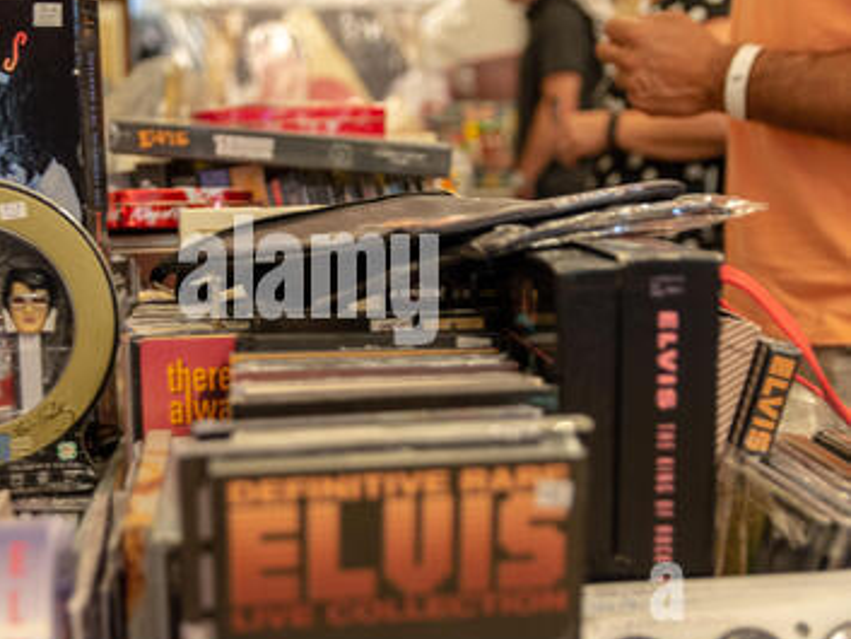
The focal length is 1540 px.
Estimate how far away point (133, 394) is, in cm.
102.5
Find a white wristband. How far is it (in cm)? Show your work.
Position in the image: (741, 80)
Edge pixels: (731, 116), (748, 44)
Size in the image = √((748 − 731)² + (116 − 44)²) = 74 px
Real size ≈ 6.5 cm
Distance from the camera = focal length × real size / size in the image = 1540 × 6.5 / 74 = 135.3 cm
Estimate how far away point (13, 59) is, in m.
1.09
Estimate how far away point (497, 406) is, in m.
0.91
